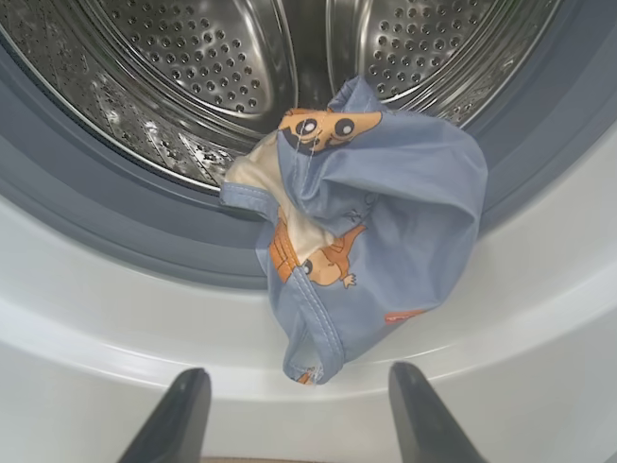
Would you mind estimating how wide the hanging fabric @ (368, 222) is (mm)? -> 113
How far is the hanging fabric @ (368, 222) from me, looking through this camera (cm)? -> 21.0
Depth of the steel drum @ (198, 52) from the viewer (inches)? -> 19.5
